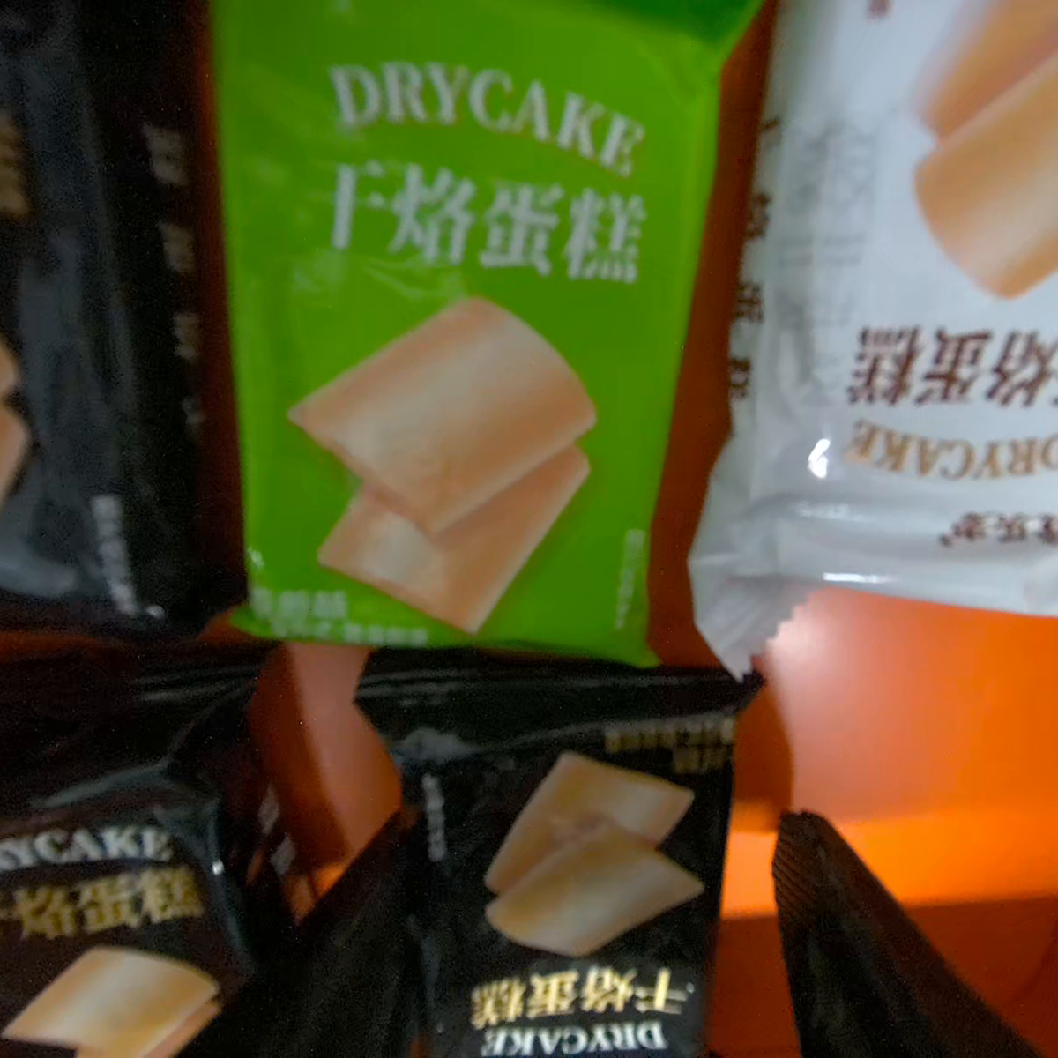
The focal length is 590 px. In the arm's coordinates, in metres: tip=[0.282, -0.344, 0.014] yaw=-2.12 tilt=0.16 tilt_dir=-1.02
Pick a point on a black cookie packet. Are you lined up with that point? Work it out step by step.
Black cookie packet: pixel (74, 853)
Spot straight below the gripper: (611, 851)
Error right in the picture ≈ -0.067 m
Error up in the picture ≈ 0.019 m
Picture right, in the arm's axes = (cos(yaw), sin(yaw)) = (cos(-2.12), sin(-2.12)) = (-0.522, -0.853)
Picture up, in the arm's axes = (-sin(yaw), cos(yaw)) = (0.853, -0.522)
Move = error right × picture right + error up × picture up = -0.067 × (-0.522, -0.853) + 0.019 × (0.853, -0.522) = (0.051, 0.047) m
Goal = tip + move = (0.282, -0.344) + (0.051, 0.047) = (0.333, -0.297) m
Length of the move = √(0.051² + 0.047²) = 0.069 m
Lined up (within 0.02 m)? 0.069 ≥ 0.02, so no
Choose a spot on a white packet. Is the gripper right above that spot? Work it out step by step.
White packet: pixel (1002, 152)
Spot straight below the gripper: (611, 851)
Error right in the picture ≈ 0.034 m
Error up in the picture ≈ 0.090 m
Picture right, in the arm's axes = (cos(yaw), sin(yaw)) = (cos(-2.12), sin(-2.12)) = (-0.522, -0.853)
Picture up, in the arm's axes = (-sin(yaw), cos(yaw)) = (0.853, -0.522)
Move = error right × picture right + error up × picture up = 0.034 × (-0.522, -0.853) + 0.090 × (0.853, -0.522) = (0.059, -0.076) m
Goal = tip + move = (0.282, -0.344) + (0.059, -0.076) = (0.341, -0.420) m
Length of the move = √(0.059² + (-0.076)²) = 0.096 m
Lined up (within 0.02 m)? 0.096 ≥ 0.02, so no
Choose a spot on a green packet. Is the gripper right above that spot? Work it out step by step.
Green packet: pixel (468, 156)
Spot straight below the gripper: (611, 851)
Error right in the picture ≈ -0.014 m
Error up in the picture ≈ 0.090 m
Picture right, in the arm's axes = (cos(yaw), sin(yaw)) = (cos(-2.12), sin(-2.12)) = (-0.522, -0.853)
Picture up, in the arm's axes = (-sin(yaw), cos(yaw)) = (0.853, -0.522)
Move = error right × picture right + error up × picture up = -0.014 × (-0.522, -0.853) + 0.090 × (0.853, -0.522) = (0.084, -0.035) m
Goal = tip + move = (0.282, -0.344) + (0.084, -0.035) = (0.366, -0.379) m
Length of the move = √(0.084² + (-0.035)²) = 0.091 m
Lined up (within 0.02 m)? 0.091 ≥ 0.02, so no
